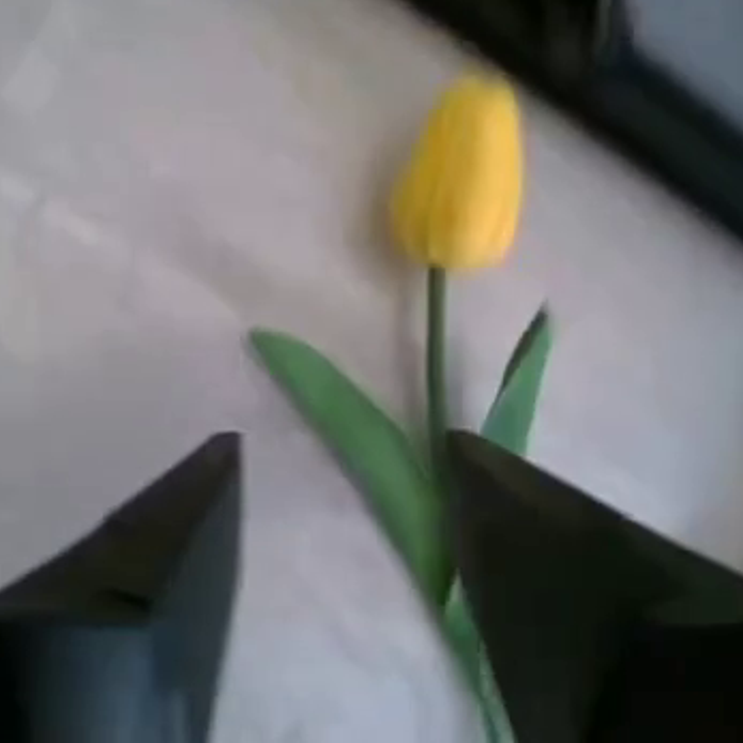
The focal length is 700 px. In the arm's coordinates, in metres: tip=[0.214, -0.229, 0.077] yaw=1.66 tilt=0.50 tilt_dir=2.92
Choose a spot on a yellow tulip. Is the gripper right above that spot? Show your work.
Yellow tulip: at (459, 176)
Where the gripper would land: (254, 461)
Error right in the picture ≈ 0.053 m
Error up in the picture ≈ 0.081 m
Picture right, in the arm's axes = (cos(yaw), sin(yaw)) = (cos(1.66), sin(1.66)) = (-0.089, 0.996)
Picture up, in the arm's axes = (-sin(yaw), cos(yaw)) = (-0.996, -0.089)
Move = error right × picture right + error up × picture up = 0.053 × (-0.089, 0.996) + 0.081 × (-0.996, -0.089) = (-0.085, 0.046) m
New position = tip + move = (0.214, -0.229) + (-0.085, 0.046) = (0.129, -0.183) m
Distance to move = √((-0.085)² + 0.046²) = 0.097 m
Lined up (within 0.02 m)? 0.097 ≥ 0.02, so no
